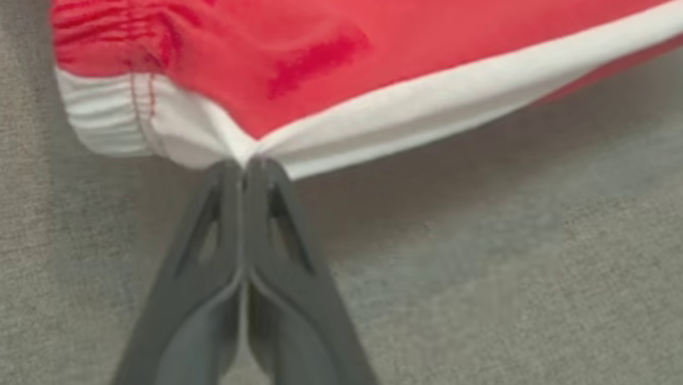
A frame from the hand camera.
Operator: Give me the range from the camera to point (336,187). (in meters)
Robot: It's about 0.203 m away.
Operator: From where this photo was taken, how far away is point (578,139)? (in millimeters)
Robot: It's 256 mm away.
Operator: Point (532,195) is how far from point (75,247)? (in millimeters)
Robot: Approximately 152 mm.
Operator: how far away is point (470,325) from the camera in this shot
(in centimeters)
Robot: Roughly 20.3 cm from the viewpoint.
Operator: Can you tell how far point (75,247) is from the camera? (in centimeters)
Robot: Around 16.3 cm.
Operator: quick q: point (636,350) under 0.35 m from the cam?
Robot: yes
